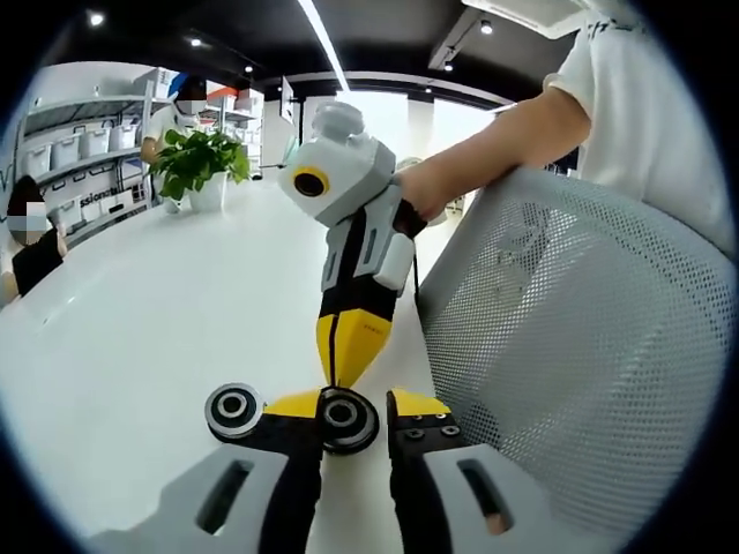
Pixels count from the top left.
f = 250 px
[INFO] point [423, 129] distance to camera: 483.8 centimetres
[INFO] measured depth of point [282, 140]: 466.0 centimetres
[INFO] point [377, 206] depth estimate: 16.6 centimetres
